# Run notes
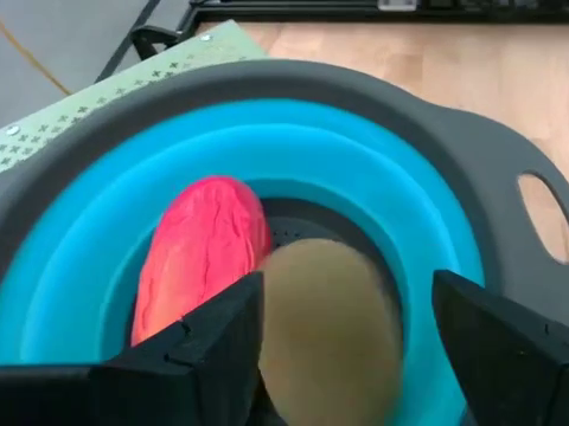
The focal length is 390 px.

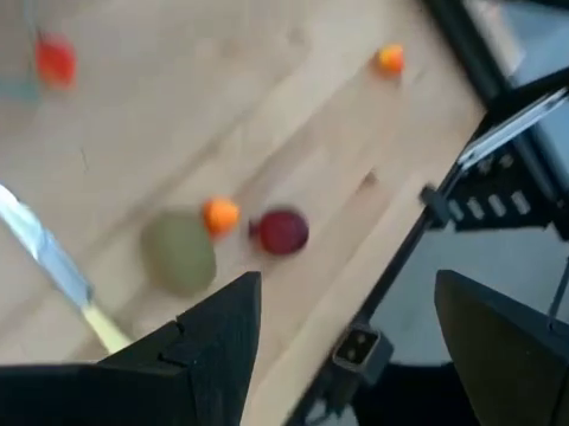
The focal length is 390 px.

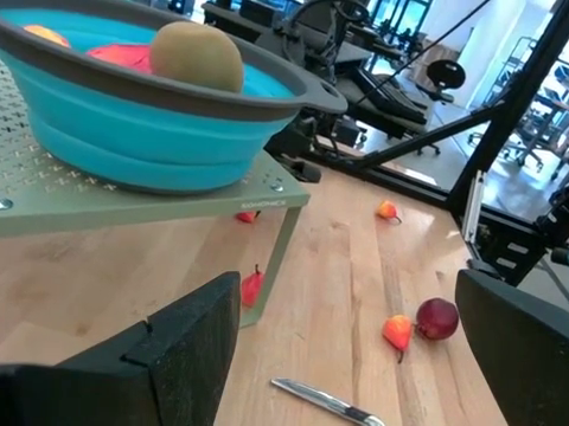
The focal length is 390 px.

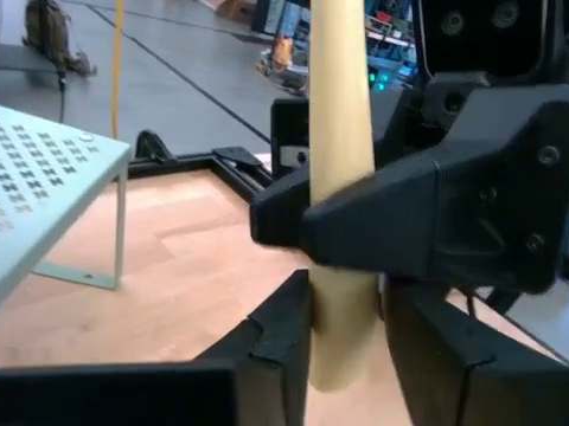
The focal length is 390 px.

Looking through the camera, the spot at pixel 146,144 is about 58 centimeters away.
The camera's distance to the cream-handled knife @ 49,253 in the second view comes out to 28 centimeters.
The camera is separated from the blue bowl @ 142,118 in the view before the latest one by 19 centimeters.
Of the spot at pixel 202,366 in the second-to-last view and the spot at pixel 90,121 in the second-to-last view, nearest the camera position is the spot at pixel 202,366 in the second-to-last view.
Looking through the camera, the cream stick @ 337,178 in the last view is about 9 centimeters away.
